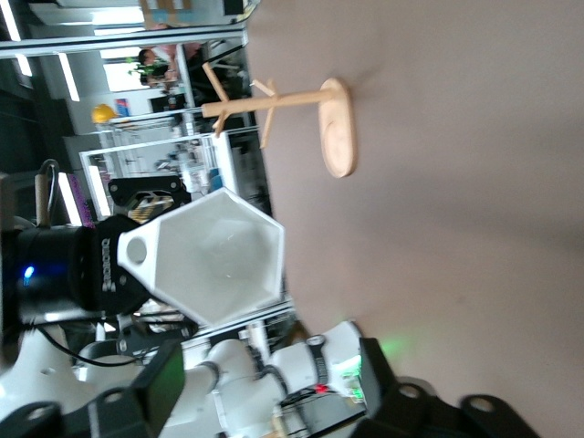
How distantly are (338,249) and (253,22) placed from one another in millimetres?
891

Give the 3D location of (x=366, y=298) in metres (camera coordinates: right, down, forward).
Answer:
(0.188, 0.205, 0.922)

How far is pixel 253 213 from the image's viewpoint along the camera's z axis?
9.92 inches

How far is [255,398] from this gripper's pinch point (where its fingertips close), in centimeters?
85.6

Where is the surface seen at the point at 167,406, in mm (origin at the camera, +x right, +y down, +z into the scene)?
(-48, 70, 132)

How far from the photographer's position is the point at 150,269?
23.4cm

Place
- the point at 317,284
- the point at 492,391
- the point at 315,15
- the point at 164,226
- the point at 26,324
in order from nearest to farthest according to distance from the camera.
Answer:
the point at 164,226 < the point at 26,324 < the point at 492,391 < the point at 315,15 < the point at 317,284

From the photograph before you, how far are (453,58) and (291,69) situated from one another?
2.116 ft

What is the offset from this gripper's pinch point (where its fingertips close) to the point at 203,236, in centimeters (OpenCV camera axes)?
(-5.2, -4.8, 8.3)

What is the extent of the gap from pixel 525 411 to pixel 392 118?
506 millimetres

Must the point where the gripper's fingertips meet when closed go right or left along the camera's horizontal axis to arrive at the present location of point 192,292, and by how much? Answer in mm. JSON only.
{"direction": "left", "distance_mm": 59}

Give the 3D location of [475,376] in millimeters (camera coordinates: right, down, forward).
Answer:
(306, 263, 590)

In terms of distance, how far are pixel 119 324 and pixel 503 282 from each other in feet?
1.590

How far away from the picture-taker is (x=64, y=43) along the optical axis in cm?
118.4

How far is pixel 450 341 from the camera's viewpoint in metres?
0.632

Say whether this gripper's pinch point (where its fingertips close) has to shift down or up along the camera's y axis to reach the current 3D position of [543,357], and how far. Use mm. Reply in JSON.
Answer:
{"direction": "down", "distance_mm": 118}

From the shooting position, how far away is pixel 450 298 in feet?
1.992

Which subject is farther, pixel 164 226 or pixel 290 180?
pixel 290 180

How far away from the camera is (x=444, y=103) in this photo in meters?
0.516

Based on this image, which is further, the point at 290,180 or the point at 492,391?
the point at 290,180

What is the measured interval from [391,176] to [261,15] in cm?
84.1

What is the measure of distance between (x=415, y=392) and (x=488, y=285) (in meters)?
0.481

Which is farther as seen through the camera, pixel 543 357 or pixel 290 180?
pixel 290 180

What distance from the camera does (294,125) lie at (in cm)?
113.0

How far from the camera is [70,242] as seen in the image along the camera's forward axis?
0.303 meters

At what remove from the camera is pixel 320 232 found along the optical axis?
113.7 cm

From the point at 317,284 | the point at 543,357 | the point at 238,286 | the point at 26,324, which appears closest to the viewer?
the point at 238,286
